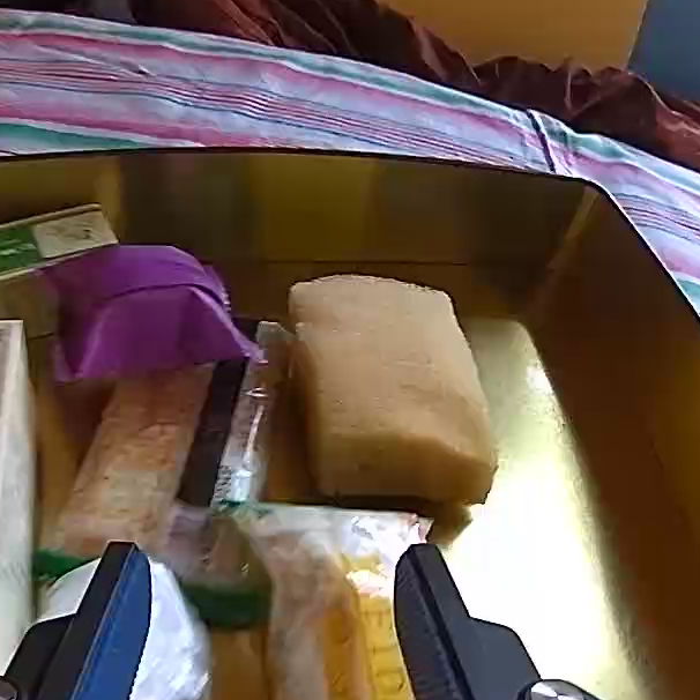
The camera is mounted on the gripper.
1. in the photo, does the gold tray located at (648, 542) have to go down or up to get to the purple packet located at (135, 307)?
up
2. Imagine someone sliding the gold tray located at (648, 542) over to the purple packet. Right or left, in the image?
left
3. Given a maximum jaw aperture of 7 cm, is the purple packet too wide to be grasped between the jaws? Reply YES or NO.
NO.
